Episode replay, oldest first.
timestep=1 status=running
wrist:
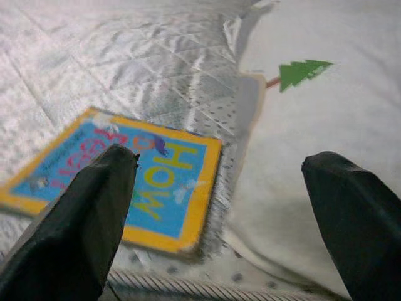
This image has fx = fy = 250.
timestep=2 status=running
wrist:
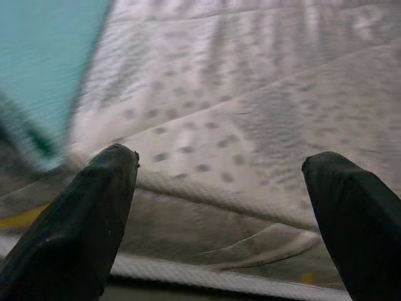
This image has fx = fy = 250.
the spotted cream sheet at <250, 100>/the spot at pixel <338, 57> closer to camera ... The spotted cream sheet at <250, 100>
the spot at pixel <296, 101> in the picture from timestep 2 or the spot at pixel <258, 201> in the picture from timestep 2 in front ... The spot at pixel <258, 201> in the picture from timestep 2
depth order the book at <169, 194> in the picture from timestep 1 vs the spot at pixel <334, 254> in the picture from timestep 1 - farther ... The book at <169, 194> in the picture from timestep 1
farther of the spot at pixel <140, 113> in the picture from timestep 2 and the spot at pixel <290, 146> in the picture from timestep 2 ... The spot at pixel <290, 146> in the picture from timestep 2
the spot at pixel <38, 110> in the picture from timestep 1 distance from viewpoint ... 35.2 centimetres
